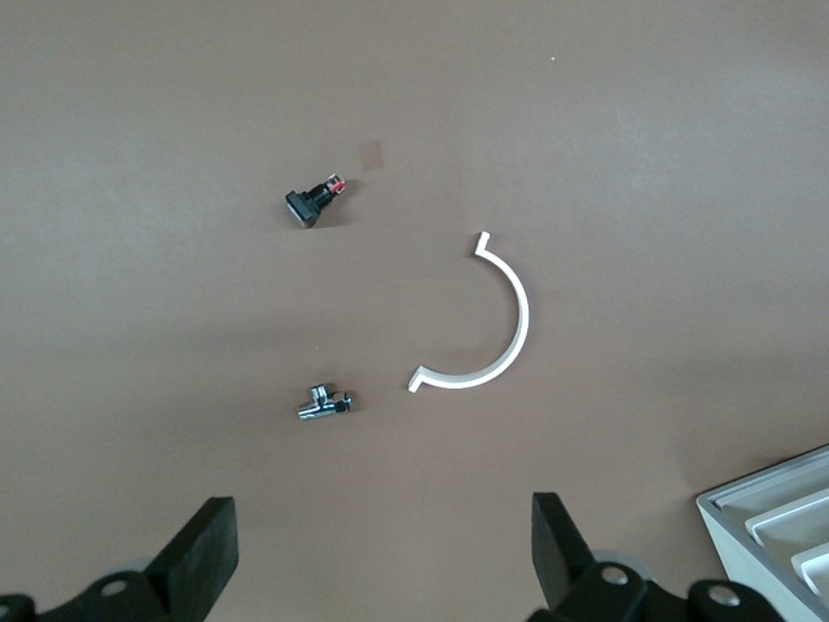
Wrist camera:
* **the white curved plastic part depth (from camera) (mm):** 569
